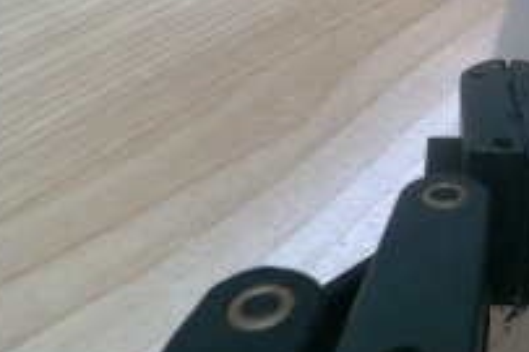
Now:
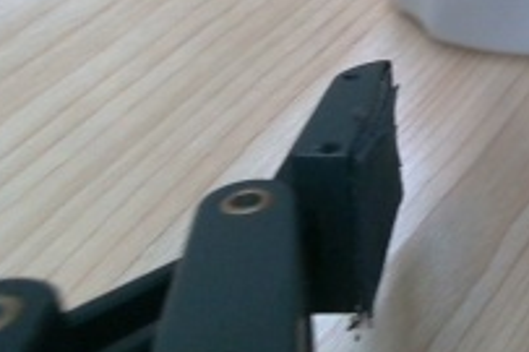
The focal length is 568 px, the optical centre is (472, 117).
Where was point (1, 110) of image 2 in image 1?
[495, 42]
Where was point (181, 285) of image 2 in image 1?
on the gripper
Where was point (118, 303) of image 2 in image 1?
on the gripper
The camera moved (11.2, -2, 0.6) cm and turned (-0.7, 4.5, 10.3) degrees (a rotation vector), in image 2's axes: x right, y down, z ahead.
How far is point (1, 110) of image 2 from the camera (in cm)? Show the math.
Same point in image 1: (495, 42)
Lens distortion: too large to triangulate
Estimated depth ~ 14.4 cm
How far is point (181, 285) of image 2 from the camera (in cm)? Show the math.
Same point in image 1: it moves with the camera, so can't triangulate
Estimated depth ~ 6.1 cm
